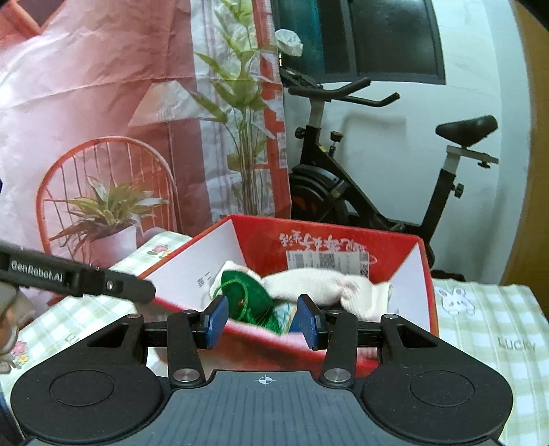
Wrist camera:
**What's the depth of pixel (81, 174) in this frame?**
roughly 494 mm

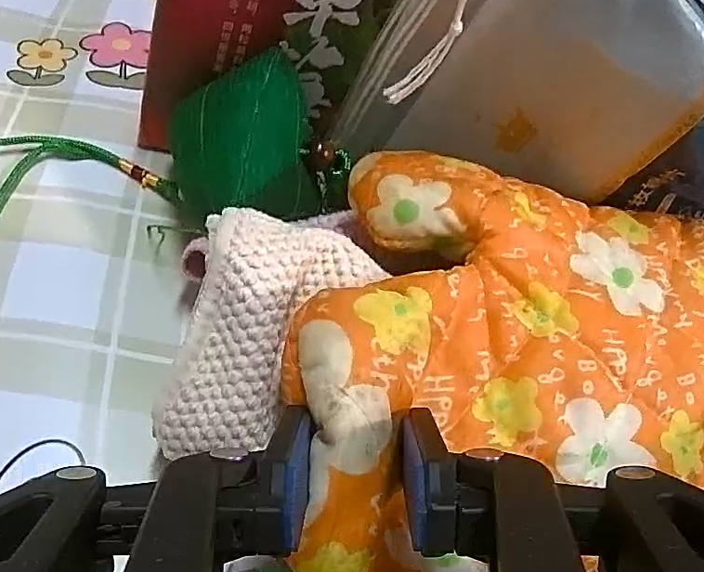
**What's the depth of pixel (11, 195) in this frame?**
roughly 252 mm

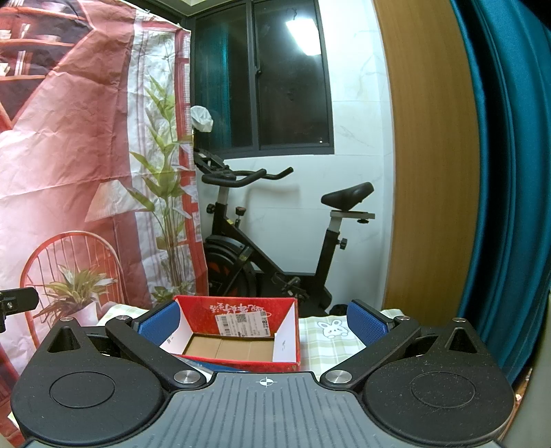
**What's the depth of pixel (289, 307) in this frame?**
roughly 601 mm

